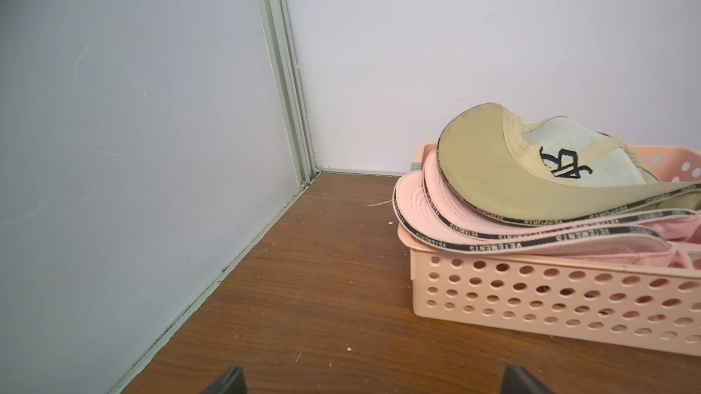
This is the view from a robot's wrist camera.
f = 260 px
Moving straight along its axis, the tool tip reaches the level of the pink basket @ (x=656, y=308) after 7.2 centimeters.
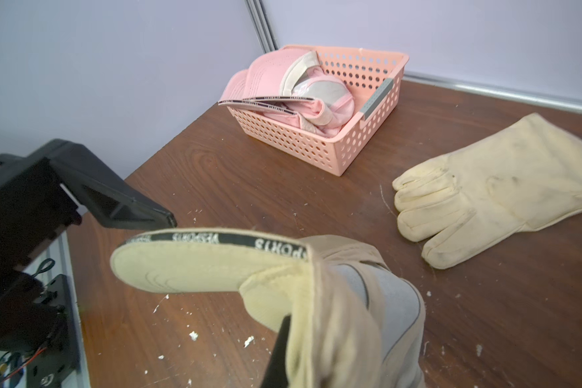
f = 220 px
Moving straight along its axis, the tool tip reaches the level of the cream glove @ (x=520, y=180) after 19.9 centimeters.
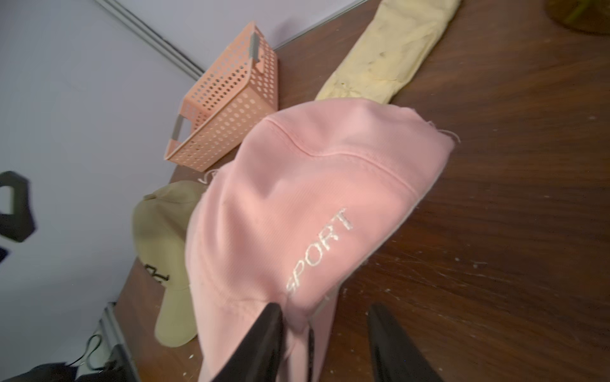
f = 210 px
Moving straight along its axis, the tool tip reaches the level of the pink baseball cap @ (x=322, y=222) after 1.5 centimeters.
